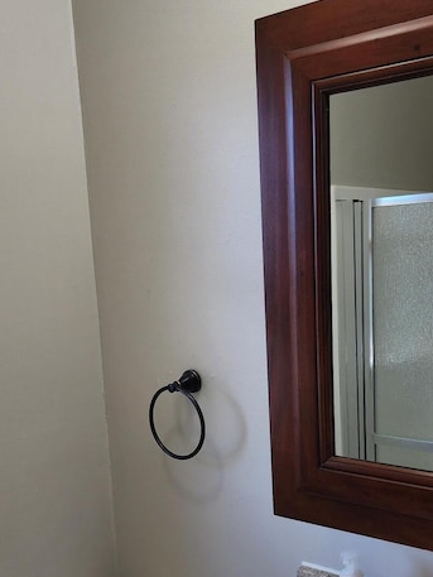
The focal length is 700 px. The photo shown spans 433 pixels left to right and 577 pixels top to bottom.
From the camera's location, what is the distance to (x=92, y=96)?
1.66 metres

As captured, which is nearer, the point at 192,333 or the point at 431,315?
the point at 431,315

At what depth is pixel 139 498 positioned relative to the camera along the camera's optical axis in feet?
5.43

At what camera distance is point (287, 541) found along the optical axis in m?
1.38

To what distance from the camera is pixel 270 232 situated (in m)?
1.24

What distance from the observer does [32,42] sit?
1601 millimetres

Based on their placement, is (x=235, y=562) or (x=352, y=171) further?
(x=235, y=562)

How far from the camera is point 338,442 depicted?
1.20m

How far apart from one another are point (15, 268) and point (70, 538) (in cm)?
66

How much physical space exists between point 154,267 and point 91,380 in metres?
0.34

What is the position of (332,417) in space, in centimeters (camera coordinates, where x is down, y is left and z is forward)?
(23, -21, 121)

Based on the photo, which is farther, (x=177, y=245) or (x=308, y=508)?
(x=177, y=245)

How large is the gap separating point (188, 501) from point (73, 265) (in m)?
0.61

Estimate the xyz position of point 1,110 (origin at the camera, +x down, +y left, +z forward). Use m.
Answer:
(-0.37, 0.45, 1.53)

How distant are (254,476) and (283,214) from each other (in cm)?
56

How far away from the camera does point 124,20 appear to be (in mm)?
1587

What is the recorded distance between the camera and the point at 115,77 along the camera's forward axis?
63.4 inches

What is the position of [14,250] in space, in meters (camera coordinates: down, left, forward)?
(-0.08, 0.44, 1.54)

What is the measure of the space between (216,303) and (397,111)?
532mm

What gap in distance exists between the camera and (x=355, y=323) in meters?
1.20

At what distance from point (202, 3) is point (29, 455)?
1.02 metres
